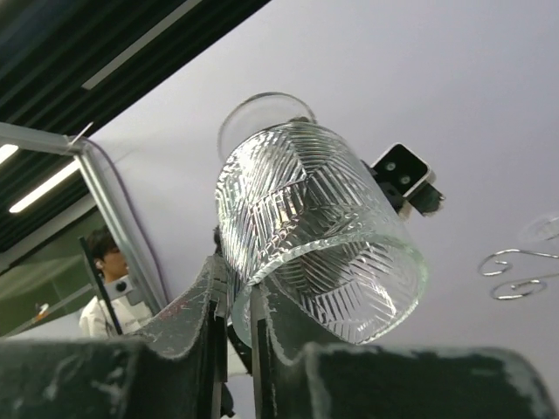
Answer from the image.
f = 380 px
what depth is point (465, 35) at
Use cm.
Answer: About 67.5 cm from the camera.
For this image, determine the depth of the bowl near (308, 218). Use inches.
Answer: The depth is 4.9 in.
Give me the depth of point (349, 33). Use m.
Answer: It's 0.719 m away.
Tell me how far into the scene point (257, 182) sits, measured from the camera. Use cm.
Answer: 14.4 cm from the camera.
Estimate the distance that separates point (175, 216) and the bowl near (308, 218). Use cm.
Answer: My estimate is 72.5 cm.
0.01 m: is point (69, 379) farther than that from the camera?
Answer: yes
